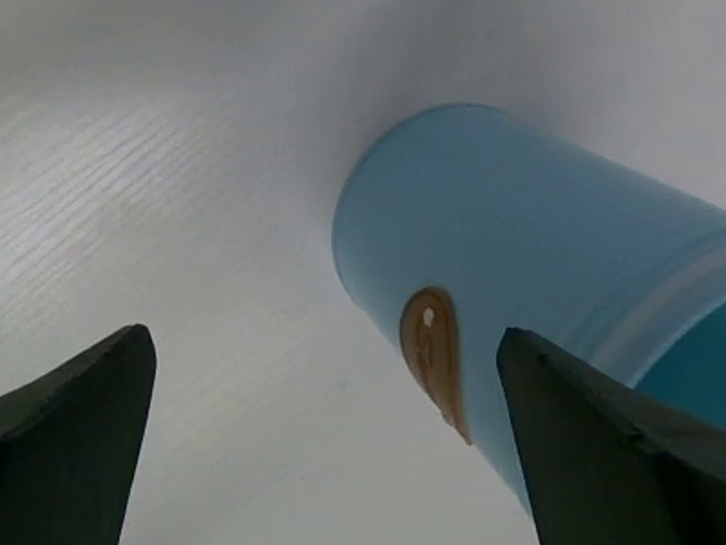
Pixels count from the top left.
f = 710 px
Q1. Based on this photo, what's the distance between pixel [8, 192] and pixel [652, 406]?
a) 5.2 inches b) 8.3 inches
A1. b

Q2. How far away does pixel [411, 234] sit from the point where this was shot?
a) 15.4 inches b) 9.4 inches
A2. b

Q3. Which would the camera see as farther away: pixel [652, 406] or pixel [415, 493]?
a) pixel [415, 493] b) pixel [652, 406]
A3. a

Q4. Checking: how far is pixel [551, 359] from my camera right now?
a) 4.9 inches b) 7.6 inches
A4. a

